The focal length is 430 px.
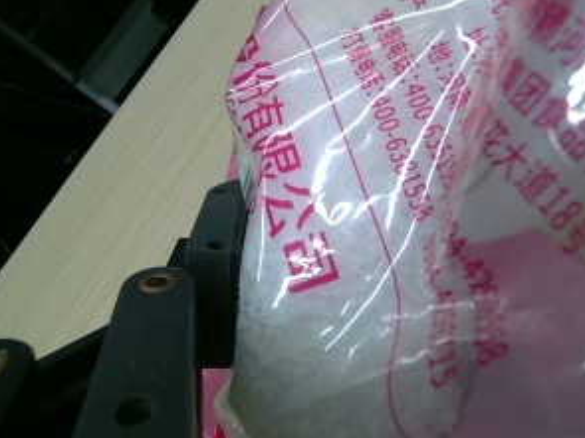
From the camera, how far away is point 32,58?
4.399 feet

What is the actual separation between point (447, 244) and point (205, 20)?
0.421 m

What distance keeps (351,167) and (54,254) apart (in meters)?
0.380

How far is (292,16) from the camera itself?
0.068 m

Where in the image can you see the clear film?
(381, 179)

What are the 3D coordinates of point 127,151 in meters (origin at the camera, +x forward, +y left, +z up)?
(0.379, 0.146, 0.060)

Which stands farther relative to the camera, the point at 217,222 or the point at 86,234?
the point at 86,234

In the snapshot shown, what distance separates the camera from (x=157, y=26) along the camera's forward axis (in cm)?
156.0

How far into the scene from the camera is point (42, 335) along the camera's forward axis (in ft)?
1.042

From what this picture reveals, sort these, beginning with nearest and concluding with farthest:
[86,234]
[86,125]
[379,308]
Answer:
[379,308]
[86,234]
[86,125]

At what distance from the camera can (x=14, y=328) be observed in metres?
0.350

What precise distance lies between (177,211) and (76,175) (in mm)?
198

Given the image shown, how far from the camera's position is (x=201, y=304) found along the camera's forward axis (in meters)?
0.063

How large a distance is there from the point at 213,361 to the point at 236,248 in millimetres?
18

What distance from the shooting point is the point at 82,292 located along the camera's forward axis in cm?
31.4

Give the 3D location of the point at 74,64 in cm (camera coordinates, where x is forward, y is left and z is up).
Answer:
(142.6, 73.4, 52.1)

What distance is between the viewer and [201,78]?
1.182 feet

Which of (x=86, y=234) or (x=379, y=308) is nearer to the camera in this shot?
(x=379, y=308)
